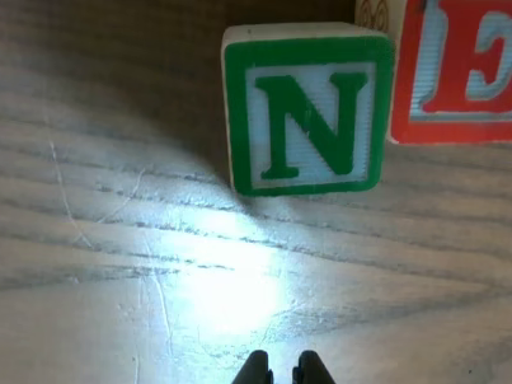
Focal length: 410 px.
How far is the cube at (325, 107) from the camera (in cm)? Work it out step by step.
Real size ≈ 2.9 cm
Edge pixels: (226, 111), (388, 106)
Apparent size = sqrt((388 - 226)^2 + (111 - 106)^2) = 162 px
Distance from the camera = focal length * real size / apparent size = 410 * 2.9 / 162 = 7.3 cm
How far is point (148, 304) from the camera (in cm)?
12.9
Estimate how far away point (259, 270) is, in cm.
12.7
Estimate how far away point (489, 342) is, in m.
0.154
